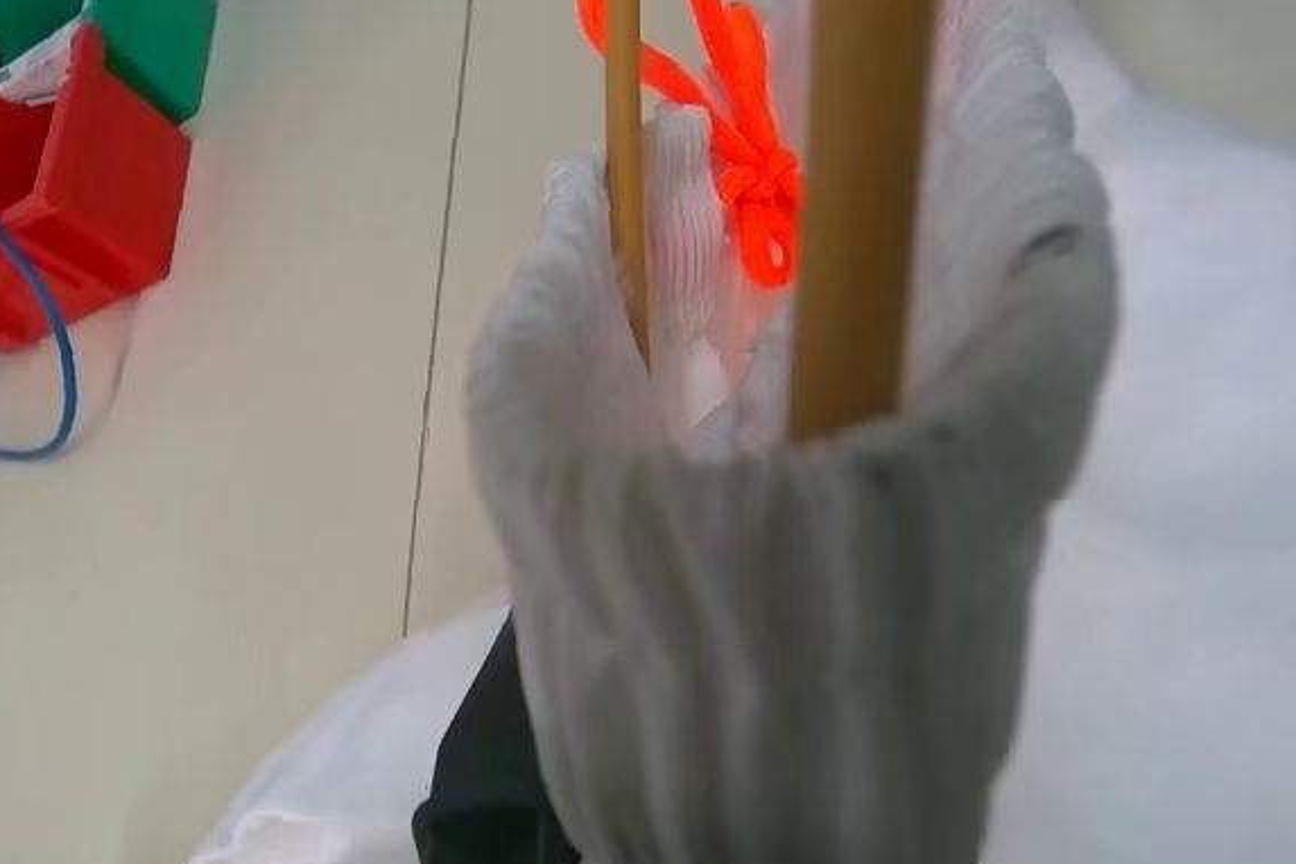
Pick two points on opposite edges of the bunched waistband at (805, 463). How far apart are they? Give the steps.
Physical size ≈ 5.5 cm
Edge pixels: (473, 463), (1077, 463)
Size in the image = 1077 - 473 = 604 px
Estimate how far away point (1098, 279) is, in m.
0.084
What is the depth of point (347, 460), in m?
0.354
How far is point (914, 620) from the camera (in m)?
0.069
